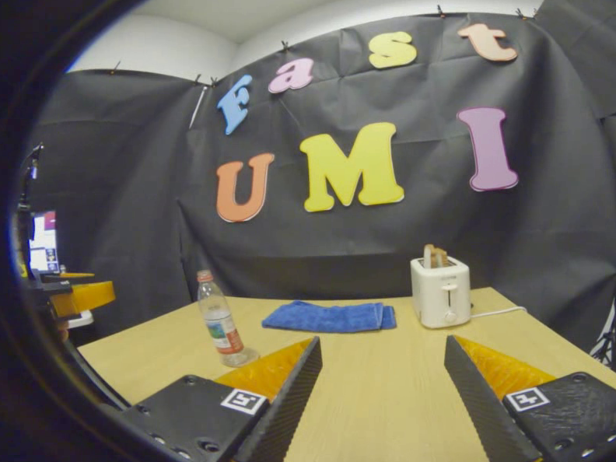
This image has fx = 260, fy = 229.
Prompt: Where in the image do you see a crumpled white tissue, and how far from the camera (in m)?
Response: I can't see the crumpled white tissue here.

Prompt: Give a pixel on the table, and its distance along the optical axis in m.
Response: (x=382, y=411), 0.281 m

